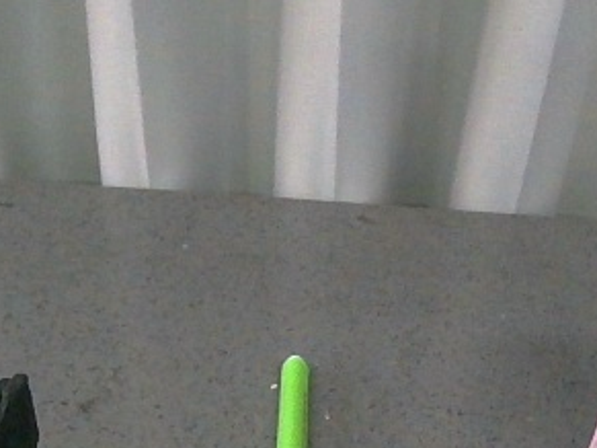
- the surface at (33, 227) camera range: 62.0 cm
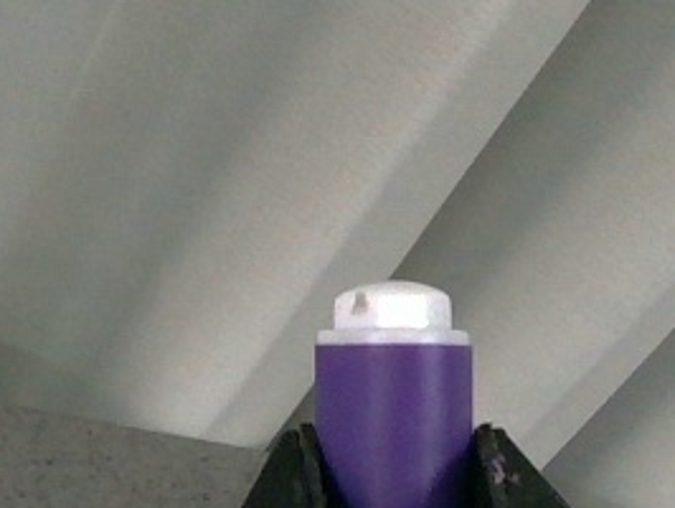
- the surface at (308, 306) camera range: 41.3 cm
